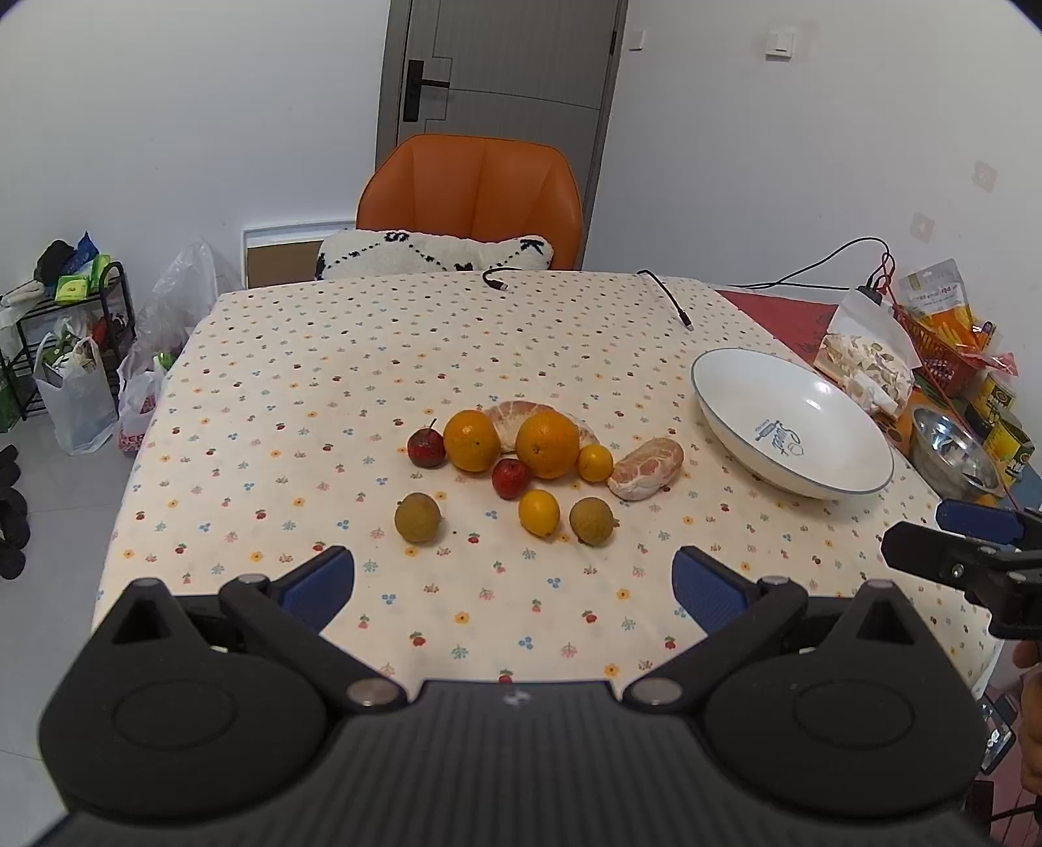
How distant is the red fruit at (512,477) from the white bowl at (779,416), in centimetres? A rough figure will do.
29 centimetres
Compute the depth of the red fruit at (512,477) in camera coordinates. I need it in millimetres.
295 millimetres
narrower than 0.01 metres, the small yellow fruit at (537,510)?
nope
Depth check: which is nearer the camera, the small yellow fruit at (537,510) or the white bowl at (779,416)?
the small yellow fruit
